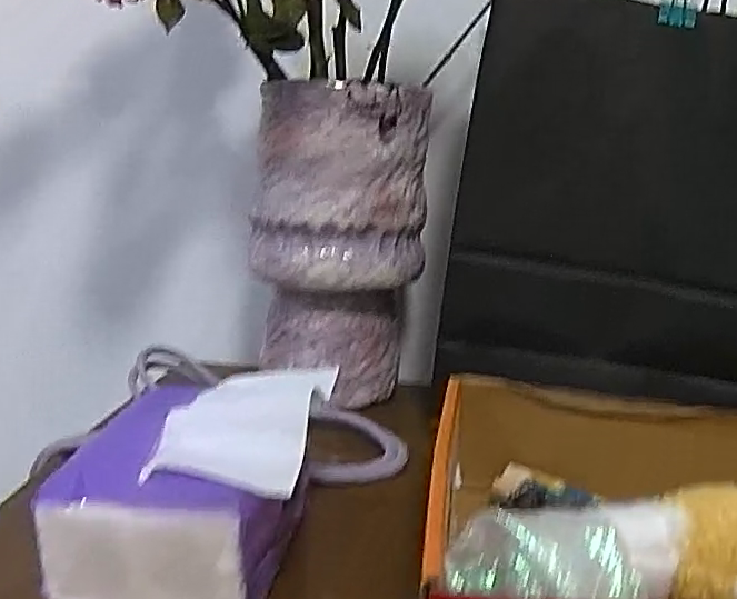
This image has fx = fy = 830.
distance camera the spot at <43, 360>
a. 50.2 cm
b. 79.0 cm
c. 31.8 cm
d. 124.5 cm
b
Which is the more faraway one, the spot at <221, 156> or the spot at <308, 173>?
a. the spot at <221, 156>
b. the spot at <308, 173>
a
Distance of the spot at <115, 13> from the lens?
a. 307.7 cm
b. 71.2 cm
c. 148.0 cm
b
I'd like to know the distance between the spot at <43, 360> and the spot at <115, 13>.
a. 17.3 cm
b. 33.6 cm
b
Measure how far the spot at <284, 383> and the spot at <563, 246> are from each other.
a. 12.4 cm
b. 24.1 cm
b
